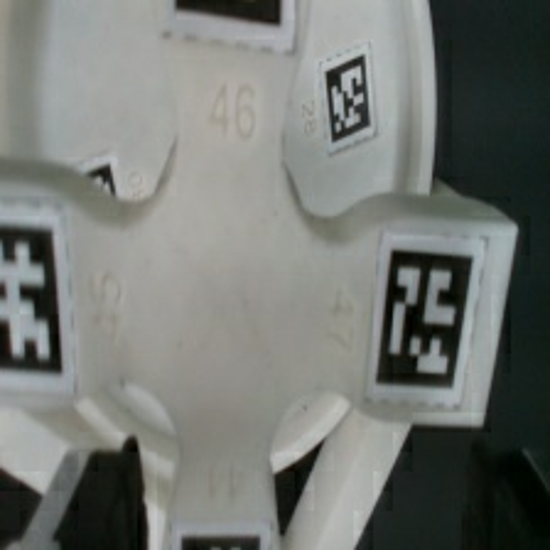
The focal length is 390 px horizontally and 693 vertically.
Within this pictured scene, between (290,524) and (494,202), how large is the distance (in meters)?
0.160

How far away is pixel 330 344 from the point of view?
90 mm

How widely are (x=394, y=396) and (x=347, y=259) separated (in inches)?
0.96

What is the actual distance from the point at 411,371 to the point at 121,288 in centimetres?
6.8

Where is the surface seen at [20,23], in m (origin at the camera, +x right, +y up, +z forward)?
(-0.108, 0.058, 0.163)

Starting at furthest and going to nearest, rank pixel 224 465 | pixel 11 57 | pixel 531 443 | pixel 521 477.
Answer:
pixel 531 443 > pixel 11 57 > pixel 224 465 > pixel 521 477

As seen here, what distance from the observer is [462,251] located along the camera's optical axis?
0.090 meters

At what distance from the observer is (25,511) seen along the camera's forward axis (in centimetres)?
21.3

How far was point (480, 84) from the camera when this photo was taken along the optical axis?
20.6cm

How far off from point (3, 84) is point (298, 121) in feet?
0.424

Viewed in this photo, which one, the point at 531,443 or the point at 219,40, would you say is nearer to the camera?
the point at 219,40

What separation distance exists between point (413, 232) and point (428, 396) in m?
0.025

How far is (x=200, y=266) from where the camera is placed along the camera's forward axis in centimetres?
8.3

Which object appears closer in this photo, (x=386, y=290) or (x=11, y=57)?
(x=386, y=290)

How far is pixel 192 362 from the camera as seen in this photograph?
3.43 inches

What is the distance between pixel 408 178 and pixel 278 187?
0.449 ft

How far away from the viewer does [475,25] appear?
0.200 meters

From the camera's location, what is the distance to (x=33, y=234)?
0.077m

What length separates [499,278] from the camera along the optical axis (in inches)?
3.62

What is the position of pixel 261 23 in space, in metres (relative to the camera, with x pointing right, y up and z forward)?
(-0.003, 0.027, 0.075)

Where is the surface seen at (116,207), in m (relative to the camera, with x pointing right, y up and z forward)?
(-0.035, 0.008, 0.083)

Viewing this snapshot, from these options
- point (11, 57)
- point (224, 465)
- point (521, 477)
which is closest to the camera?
point (521, 477)

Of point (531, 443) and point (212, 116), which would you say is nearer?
point (212, 116)
